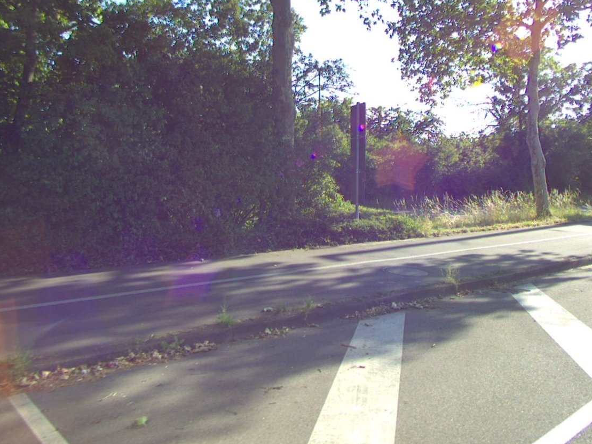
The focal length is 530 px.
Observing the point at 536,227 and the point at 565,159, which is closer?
the point at 536,227

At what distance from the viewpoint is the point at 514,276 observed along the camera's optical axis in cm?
919

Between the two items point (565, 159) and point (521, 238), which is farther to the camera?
point (565, 159)

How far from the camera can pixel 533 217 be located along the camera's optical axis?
18812 millimetres

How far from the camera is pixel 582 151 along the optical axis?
45165 millimetres

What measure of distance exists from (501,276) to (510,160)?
4555 centimetres

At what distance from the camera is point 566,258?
34.7 feet

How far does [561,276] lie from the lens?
9444 mm

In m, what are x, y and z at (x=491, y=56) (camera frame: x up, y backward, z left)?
(5.32, -17.72, -6.43)

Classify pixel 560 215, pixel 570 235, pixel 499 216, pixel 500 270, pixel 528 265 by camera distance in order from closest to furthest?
pixel 500 270 → pixel 528 265 → pixel 570 235 → pixel 499 216 → pixel 560 215

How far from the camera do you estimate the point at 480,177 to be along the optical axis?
4084cm

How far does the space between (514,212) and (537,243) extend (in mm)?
5888

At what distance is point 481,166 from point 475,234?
31.5m

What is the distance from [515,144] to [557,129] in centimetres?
292

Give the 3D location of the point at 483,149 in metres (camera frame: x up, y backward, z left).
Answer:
(6.37, -48.00, -16.49)

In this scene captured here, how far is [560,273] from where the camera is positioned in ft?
31.8

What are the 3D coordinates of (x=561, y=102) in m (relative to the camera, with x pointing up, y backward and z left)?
(8.68, -40.39, -19.54)

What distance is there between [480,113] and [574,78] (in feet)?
23.8

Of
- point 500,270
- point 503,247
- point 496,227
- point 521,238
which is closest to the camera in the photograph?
point 500,270

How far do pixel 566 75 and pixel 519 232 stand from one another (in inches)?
1142

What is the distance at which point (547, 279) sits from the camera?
9127 mm

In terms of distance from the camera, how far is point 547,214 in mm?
19511

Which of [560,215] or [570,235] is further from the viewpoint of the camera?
[560,215]
